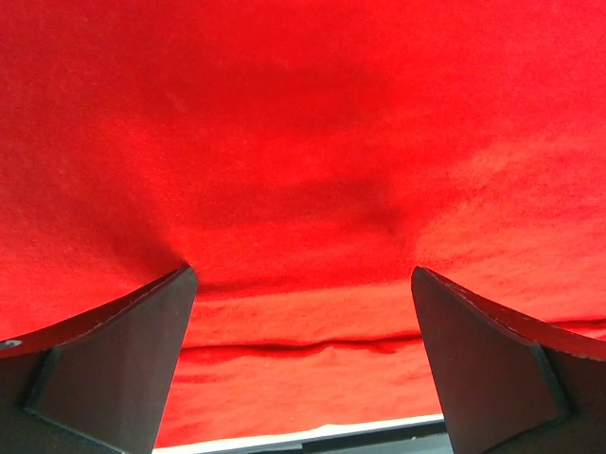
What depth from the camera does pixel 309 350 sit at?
0.191 m

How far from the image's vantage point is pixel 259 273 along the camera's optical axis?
0.150 m

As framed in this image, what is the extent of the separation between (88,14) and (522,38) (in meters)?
0.111

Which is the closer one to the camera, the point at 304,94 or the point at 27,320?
the point at 304,94

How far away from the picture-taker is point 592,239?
162mm

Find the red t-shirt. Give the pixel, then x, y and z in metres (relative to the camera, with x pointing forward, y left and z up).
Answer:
[303,142], at (0.112, -0.002, 0.030)

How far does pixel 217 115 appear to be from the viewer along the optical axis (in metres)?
0.103

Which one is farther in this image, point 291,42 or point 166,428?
point 166,428

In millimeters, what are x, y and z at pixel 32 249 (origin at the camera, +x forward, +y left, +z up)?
(127, 91, -3)

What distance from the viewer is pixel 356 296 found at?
169 mm

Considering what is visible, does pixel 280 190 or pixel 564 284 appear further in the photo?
pixel 564 284

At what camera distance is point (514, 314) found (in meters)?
0.093

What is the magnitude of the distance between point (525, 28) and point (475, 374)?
9.3 centimetres

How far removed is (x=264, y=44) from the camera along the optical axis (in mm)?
92

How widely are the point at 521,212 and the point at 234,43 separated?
4.91 inches

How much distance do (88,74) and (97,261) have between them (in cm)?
6.9

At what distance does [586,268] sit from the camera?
0.177 meters

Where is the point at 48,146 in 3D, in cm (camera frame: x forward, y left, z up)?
(10.2, 7.0, 2.6)
